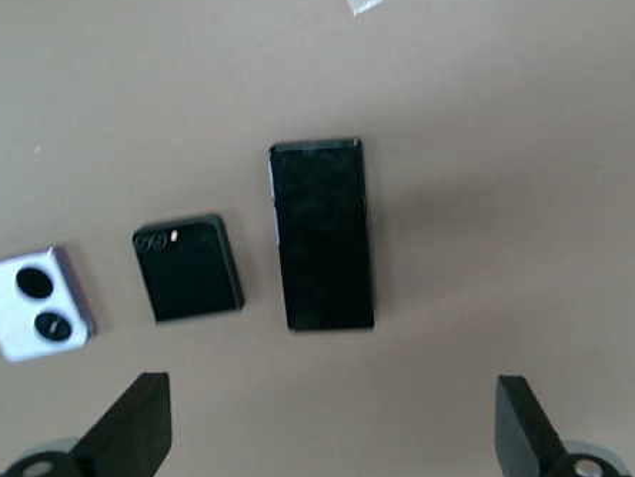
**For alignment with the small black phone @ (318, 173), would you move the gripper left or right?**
left

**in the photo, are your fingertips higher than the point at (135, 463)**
yes

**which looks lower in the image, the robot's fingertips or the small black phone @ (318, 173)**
the robot's fingertips

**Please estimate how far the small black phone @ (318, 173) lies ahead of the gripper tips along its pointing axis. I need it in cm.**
25.9

